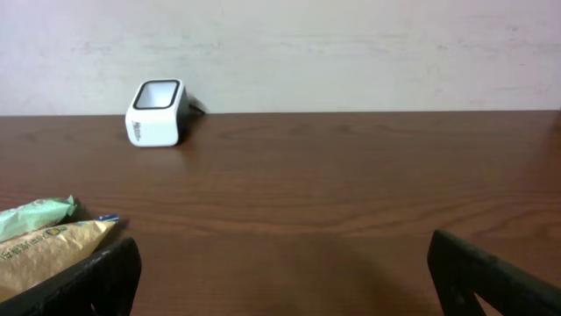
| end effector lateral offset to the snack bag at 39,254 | Left 21.3 centimeters. |
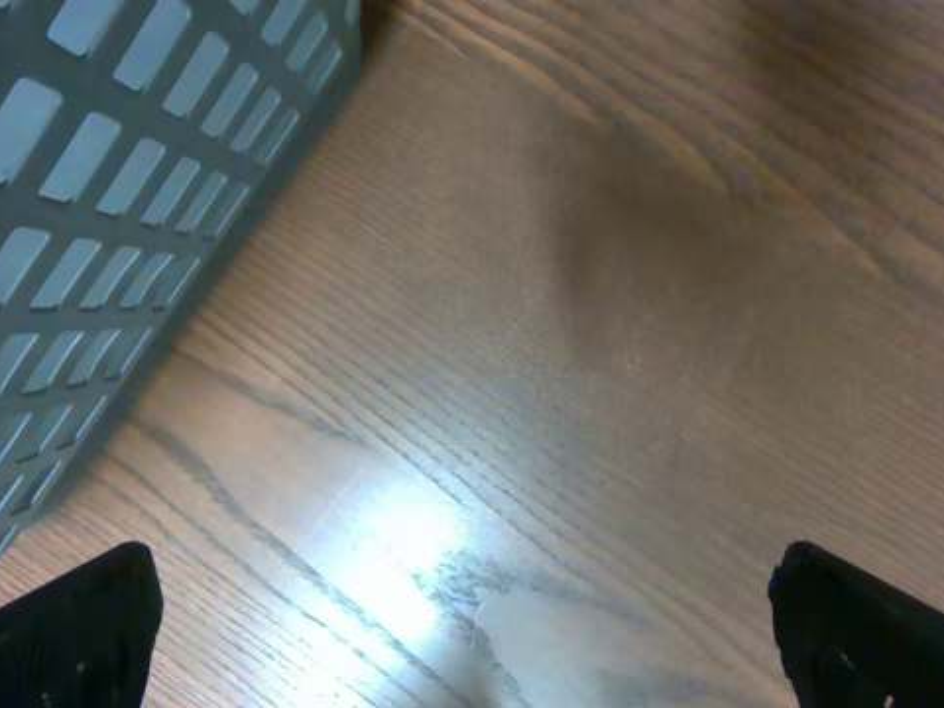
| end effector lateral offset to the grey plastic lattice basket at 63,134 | Left 9.9 centimeters. |
